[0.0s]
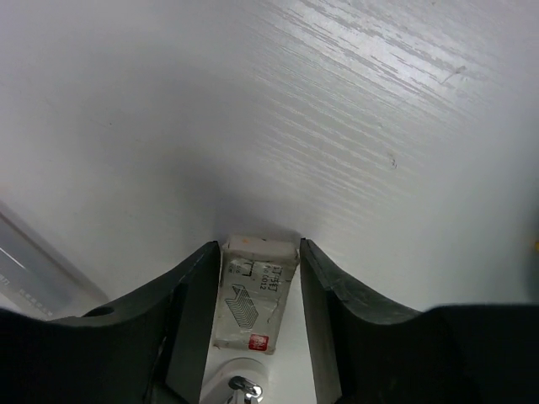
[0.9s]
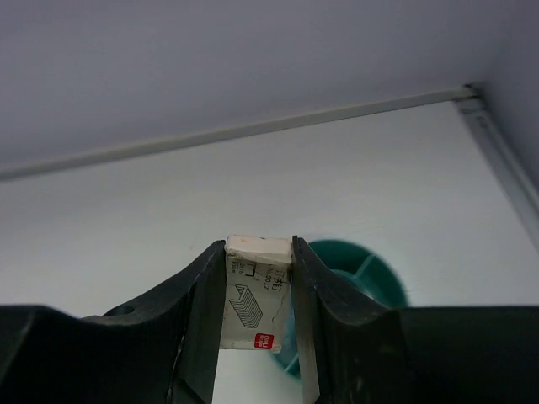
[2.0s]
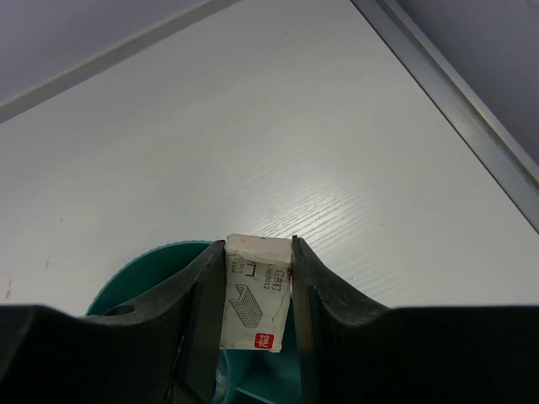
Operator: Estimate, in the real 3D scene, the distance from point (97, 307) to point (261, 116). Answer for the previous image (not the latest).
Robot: Approx. 39.9 cm.
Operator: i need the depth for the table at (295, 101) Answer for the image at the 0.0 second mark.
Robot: Approx. 13.0 cm.
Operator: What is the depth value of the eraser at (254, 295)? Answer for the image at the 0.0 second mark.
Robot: Approx. 14.3 cm.
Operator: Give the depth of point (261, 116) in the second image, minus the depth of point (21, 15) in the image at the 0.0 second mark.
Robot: 48.6 cm.
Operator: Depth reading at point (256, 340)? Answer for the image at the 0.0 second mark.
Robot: Approx. 15.2 cm.
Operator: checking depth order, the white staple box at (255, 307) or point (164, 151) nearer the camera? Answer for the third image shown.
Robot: The white staple box at (255, 307).
